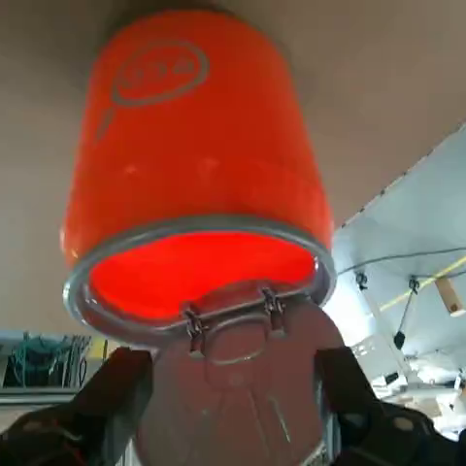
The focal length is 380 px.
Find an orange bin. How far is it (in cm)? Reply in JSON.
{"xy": [199, 198], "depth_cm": 17.8}
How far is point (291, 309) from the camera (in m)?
0.263
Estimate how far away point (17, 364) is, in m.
2.226
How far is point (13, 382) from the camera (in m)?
2.211
